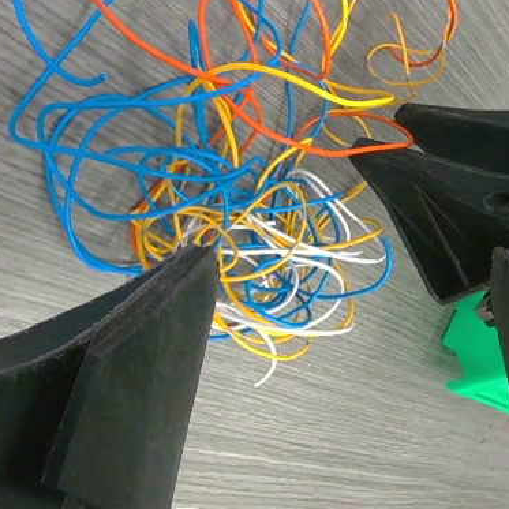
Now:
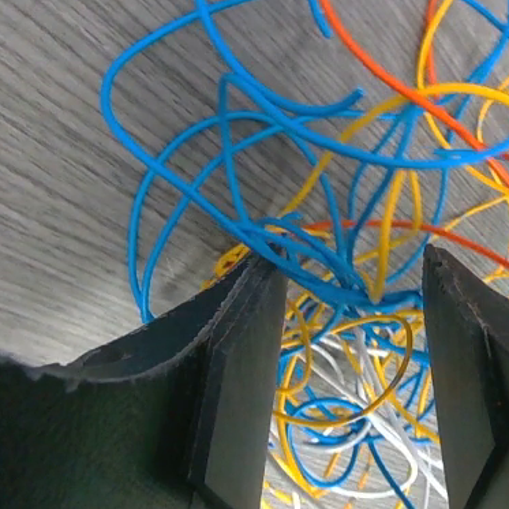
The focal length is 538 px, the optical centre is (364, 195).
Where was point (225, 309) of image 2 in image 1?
on the gripper
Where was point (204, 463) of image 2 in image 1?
on the gripper
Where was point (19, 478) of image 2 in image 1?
on the gripper
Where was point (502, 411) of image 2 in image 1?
on the gripper
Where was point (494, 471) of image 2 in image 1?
on the gripper
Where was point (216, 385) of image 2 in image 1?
on the gripper
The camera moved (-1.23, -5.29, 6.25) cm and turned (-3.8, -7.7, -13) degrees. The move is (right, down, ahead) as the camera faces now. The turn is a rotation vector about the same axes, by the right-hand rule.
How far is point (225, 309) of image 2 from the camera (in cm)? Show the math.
Same point in image 1: it moves with the camera, so can't triangulate
Depth by eye ≈ 9.8 cm
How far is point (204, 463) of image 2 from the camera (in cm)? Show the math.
Same point in image 1: it moves with the camera, so can't triangulate
Depth by eye ≈ 7.2 cm
